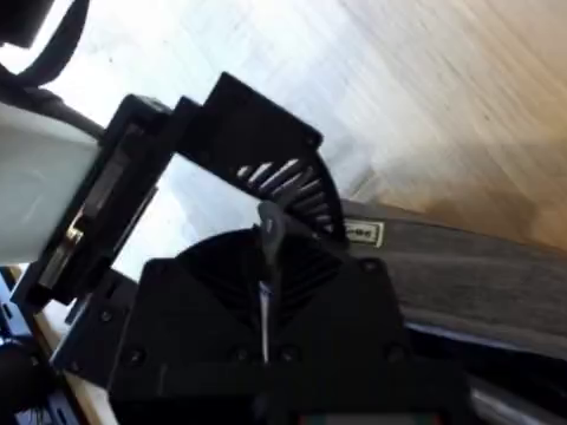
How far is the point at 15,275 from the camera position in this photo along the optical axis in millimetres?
400

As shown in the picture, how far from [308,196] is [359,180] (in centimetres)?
10.4

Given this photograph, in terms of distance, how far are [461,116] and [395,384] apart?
21.3cm

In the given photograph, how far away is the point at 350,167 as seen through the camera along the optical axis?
0.968 feet

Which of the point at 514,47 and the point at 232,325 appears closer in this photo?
the point at 232,325

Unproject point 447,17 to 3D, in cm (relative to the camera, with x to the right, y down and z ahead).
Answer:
(10.1, -12.1, 27.1)

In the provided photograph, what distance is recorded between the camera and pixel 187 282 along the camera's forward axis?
13.5 cm

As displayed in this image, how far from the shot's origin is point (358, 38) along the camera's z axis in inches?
11.36

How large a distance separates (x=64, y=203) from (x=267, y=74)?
0.19 m

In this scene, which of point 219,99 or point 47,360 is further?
point 47,360

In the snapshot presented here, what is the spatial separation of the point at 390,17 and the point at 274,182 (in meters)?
0.16

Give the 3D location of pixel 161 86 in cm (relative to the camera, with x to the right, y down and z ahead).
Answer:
(-9.8, -10.1, 34.0)

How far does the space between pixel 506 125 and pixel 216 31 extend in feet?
0.69

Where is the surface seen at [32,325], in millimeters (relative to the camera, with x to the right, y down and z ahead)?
(-235, 106, 394)

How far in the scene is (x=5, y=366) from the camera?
36.0cm

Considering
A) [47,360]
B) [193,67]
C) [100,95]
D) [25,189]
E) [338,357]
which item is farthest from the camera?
[47,360]

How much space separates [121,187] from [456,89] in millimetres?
210

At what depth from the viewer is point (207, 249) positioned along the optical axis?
15.8cm

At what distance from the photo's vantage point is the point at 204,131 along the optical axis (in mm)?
171

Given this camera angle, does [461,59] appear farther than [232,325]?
Yes

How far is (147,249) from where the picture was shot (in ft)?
1.16

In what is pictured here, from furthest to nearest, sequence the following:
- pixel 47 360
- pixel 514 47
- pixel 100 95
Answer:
pixel 47 360 → pixel 100 95 → pixel 514 47

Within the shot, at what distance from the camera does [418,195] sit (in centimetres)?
28.2
